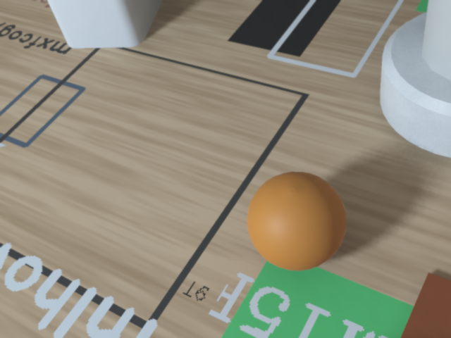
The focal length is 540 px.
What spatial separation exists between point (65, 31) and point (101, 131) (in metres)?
0.099

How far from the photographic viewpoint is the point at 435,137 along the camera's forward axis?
25.9 cm

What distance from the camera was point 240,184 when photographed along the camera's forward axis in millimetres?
280

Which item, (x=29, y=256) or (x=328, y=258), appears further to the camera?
(x=29, y=256)

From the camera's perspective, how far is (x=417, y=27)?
0.932 ft

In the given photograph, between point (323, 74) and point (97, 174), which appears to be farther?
point (323, 74)

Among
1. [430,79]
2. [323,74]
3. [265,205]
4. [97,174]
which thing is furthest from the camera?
[323,74]

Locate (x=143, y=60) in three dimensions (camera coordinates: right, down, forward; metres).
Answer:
(-0.056, -0.074, 0.366)

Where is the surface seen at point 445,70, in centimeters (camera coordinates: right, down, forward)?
(10.4, -4.7, 25.3)

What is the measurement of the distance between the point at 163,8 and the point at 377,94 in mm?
184

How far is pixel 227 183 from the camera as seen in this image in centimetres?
28.2

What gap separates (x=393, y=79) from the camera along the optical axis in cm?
26.5

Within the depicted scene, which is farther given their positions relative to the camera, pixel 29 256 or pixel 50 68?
pixel 50 68

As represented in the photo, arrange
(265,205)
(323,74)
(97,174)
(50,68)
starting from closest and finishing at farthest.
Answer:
1. (265,205)
2. (97,174)
3. (323,74)
4. (50,68)

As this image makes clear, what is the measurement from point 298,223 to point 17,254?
15.0 cm

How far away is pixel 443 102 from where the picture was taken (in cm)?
24.6

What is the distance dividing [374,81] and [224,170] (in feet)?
0.345

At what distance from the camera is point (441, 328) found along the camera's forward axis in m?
0.211

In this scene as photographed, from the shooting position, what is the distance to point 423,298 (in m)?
0.220

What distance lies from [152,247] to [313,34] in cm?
18.1

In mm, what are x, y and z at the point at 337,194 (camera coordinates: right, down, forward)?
(47, 11, 226)

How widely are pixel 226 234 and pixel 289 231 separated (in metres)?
0.055

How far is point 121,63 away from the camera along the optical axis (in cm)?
36.7
